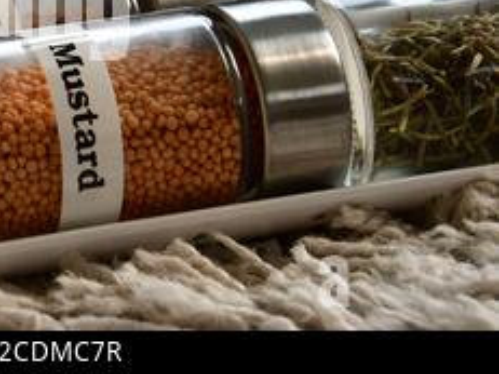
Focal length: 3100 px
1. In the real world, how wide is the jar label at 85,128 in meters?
approximately 0.012 meters
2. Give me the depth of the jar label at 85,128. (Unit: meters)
approximately 0.608 meters
